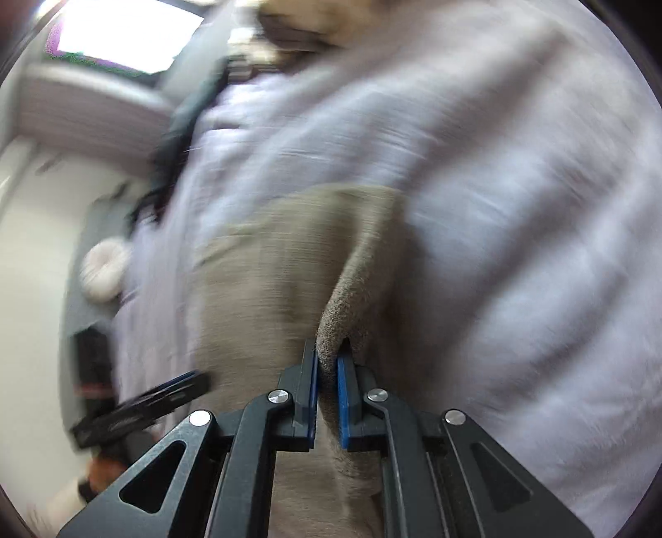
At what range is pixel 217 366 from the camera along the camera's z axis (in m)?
0.21

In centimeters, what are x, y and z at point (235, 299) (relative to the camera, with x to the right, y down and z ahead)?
(-7.7, 1.5, 20.8)

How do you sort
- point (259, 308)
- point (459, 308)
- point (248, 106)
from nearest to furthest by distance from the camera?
point (459, 308)
point (259, 308)
point (248, 106)

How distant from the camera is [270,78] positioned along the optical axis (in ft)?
1.20

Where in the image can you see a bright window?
(123, 32)

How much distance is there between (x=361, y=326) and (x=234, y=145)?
398 mm

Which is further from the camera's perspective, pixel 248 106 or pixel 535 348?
pixel 248 106

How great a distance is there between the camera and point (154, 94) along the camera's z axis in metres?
1.14

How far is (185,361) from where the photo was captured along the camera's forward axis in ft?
1.27

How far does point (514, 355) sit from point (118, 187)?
2.51 meters

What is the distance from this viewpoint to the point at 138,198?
167.8 cm

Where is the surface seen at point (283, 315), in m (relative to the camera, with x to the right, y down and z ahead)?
(-0.028, 0.022, 0.163)

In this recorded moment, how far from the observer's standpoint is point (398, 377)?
13.3 centimetres

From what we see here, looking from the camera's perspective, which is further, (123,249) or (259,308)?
(123,249)

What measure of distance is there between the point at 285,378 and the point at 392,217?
0.09m

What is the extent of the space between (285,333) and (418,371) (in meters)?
0.09

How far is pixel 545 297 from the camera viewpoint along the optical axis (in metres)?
0.08

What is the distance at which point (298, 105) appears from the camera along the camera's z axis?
0.864 ft
